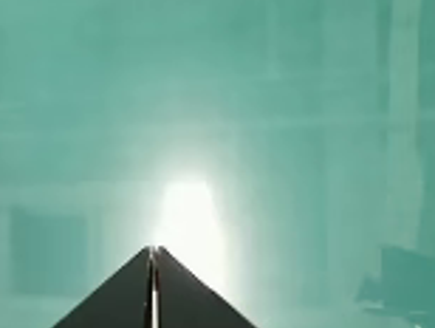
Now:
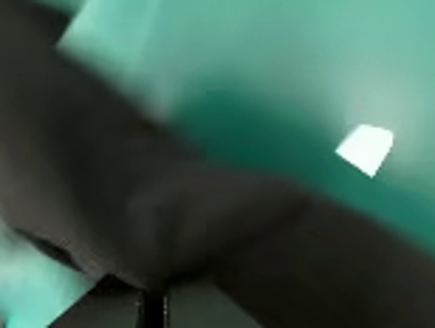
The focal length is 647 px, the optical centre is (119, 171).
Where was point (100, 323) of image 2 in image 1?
on the gripper
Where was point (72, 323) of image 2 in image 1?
on the gripper
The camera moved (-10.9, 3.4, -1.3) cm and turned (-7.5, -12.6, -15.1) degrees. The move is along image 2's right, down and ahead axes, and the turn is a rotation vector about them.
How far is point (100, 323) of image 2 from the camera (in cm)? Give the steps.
Match in image 1: it moves with the camera, so can't triangulate
Depth by eye ~ 11.9 cm
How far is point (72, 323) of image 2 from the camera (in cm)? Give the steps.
Match in image 1: it moves with the camera, so can't triangulate
Depth by eye ~ 12.1 cm
